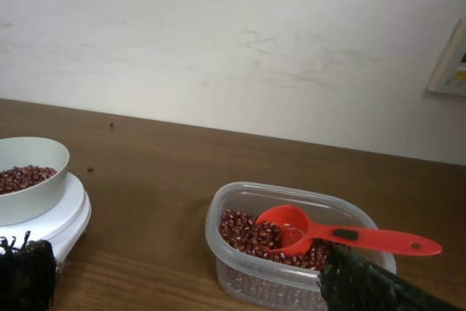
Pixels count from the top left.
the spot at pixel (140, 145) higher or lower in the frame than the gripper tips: higher
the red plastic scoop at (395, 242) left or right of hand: right
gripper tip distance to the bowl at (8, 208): 23.5cm
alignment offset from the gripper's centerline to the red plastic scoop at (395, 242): right 16.2cm, down 8.5cm
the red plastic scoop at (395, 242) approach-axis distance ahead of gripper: 10.3cm
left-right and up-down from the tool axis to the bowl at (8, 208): left 17.1cm, down 8.0cm
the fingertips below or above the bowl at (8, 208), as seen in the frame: below
